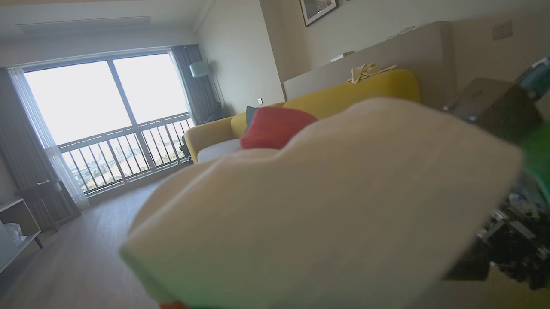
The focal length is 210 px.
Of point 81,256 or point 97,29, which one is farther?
point 97,29

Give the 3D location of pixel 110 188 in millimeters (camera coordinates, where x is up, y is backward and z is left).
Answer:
(-566, -2936, 2300)

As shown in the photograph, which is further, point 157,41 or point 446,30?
point 157,41

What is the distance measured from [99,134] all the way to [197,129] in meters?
1.45

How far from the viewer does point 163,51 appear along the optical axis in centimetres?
334.4

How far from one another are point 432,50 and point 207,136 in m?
2.48

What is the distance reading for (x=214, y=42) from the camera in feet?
10.32

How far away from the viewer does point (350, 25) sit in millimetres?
1848

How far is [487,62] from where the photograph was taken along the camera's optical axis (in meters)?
1.17

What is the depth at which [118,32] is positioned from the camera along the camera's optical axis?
9.385 feet

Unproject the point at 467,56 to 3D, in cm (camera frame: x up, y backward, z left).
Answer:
(56.2, -123.4, -118.3)

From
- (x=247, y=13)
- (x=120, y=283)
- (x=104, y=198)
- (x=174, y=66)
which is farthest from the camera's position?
(x=174, y=66)

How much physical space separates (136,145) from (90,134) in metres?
0.58

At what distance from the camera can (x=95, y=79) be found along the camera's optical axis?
9.432 feet

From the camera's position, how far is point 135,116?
3189 mm

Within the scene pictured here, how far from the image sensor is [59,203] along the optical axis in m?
2.31

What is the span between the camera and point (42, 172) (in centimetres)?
233.6

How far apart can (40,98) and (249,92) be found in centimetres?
265.6

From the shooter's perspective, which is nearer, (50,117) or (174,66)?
(50,117)

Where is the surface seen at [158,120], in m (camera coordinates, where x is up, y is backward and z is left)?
(0.454, -3.375, 1.836)

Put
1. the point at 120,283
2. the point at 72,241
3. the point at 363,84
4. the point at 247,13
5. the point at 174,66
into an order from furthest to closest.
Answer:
the point at 174,66
the point at 247,13
the point at 72,241
the point at 363,84
the point at 120,283

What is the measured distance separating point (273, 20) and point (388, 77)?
5.205 feet

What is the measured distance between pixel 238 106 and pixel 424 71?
2.48 m
